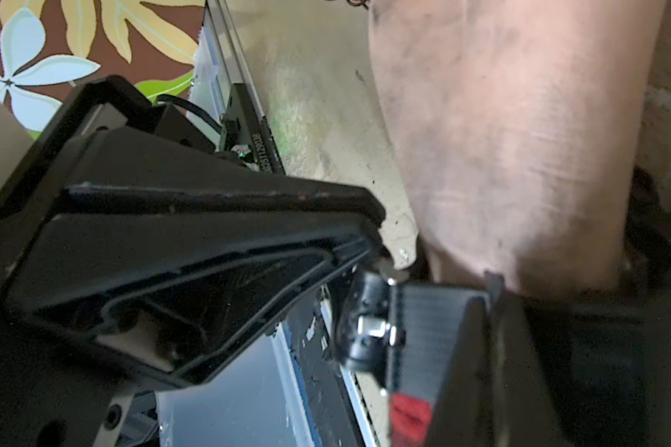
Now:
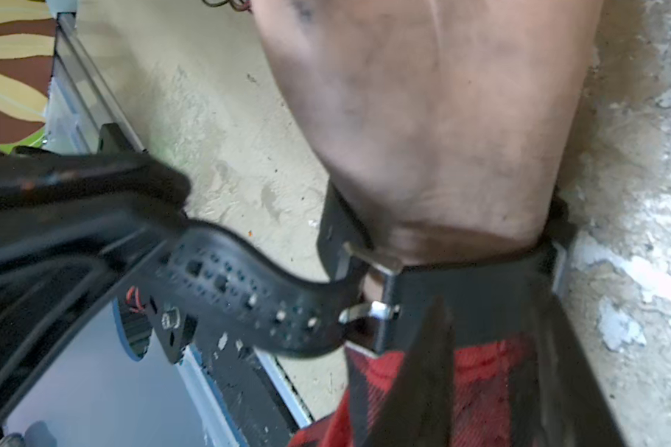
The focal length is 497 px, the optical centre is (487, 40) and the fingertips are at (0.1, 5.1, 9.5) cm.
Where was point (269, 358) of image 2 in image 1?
[349, 372]
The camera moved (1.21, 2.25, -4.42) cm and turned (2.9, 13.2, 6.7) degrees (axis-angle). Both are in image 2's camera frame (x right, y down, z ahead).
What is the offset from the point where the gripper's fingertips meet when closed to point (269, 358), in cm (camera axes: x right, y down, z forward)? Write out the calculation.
Match in image 1: (349, 372)
Lens distortion: small
Corrected for the turn = (349, 372) rotated by (-2.9, -13.2, -6.7) degrees = (255, 465)
Parallax in y = 465 - 358 = 107 px
Pixels from centre = 465 - 40 = 425 px
Depth = (focal length · move down - pixels from centre · move ahead) / parallax = (497 · 2.25 - 425 · (-4.42)) / 107 = (1118.25 - (-1878.5)) / 107 = 2996.75 / 107 = 28.0 cm
Right of the camera ≈ -12.3 cm
Down from the camera ≈ 16.8 cm
From the fingertips = (right, down, depth) - fingertips = (-12.3, 16.8, 28.0) - (0.1, 5.1, 9.5) = (-12.4, 11.7, 18.5) cm
Between the fingers? no
